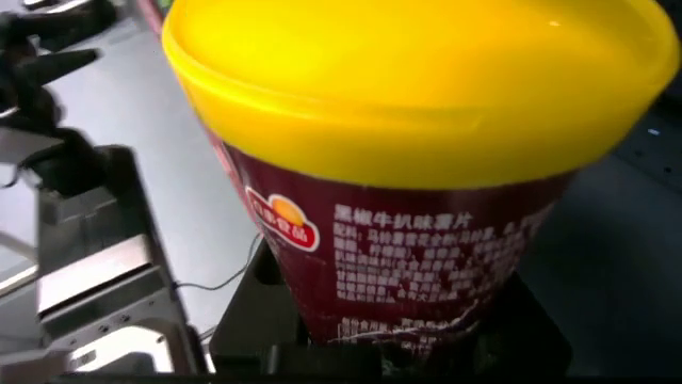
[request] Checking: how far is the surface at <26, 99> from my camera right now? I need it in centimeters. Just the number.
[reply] 41
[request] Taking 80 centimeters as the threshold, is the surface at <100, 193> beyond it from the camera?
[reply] no
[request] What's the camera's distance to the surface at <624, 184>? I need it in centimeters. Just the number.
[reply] 30
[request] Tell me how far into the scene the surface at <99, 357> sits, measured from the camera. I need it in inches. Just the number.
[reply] 15
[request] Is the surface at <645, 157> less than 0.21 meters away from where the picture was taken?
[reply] no
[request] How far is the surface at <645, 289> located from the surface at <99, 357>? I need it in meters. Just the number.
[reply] 0.52
